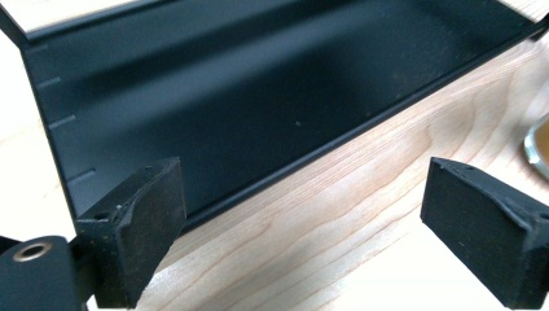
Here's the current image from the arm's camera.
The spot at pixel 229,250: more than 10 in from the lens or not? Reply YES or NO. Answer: NO.
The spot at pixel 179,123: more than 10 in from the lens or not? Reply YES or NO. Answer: NO.
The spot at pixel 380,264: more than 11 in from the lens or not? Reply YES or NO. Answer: NO.
